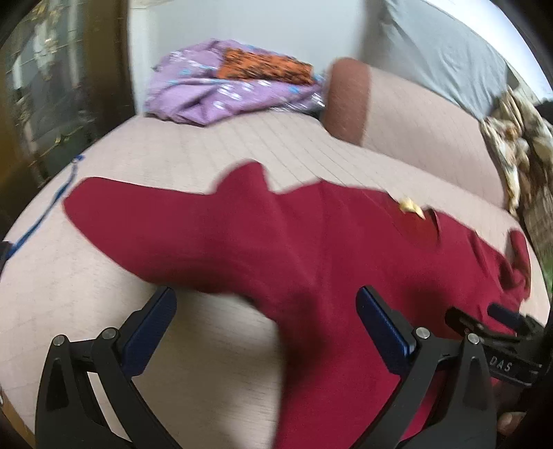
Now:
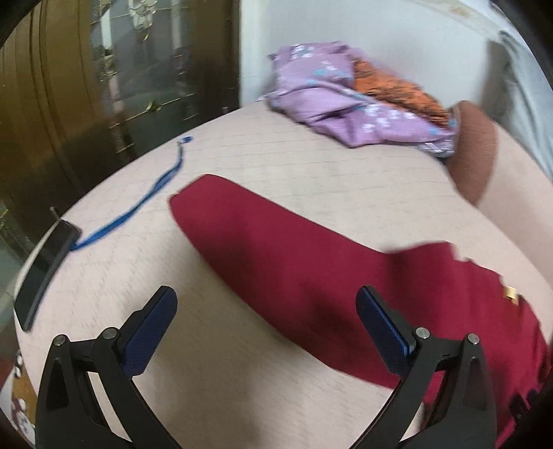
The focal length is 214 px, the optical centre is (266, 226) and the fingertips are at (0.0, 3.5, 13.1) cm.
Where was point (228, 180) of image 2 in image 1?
[101, 177]
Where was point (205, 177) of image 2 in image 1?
[86, 180]
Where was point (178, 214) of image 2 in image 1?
[70, 213]
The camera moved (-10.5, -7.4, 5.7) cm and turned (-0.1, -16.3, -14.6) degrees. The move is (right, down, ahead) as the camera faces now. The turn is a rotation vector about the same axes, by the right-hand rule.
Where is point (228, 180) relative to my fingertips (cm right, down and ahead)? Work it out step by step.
Match in image 1: (101, 177)
Lens distortion: too large to triangulate
Estimated depth ~ 24.5 cm
Right of the camera ~ -4.5 cm
Down from the camera ~ -5.4 cm
From the fingertips = (right, down, depth) - fingertips = (-4.5, -5.4, 24.5) - (0.0, 3.5, 13.1) = (-4.5, -8.9, 11.4) cm
Between the fingers? no
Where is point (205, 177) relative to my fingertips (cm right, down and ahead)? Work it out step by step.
Match in image 1: (86, 180)
Lens distortion: too large to triangulate
Estimated depth ~ 24.1 cm
Right of the camera ~ -7.2 cm
Down from the camera ~ -5.7 cm
From the fingertips = (right, down, depth) - fingertips = (-7.2, -5.7, 24.1) - (0.0, 3.5, 13.1) = (-7.2, -9.2, 11.0) cm
Between the fingers? no
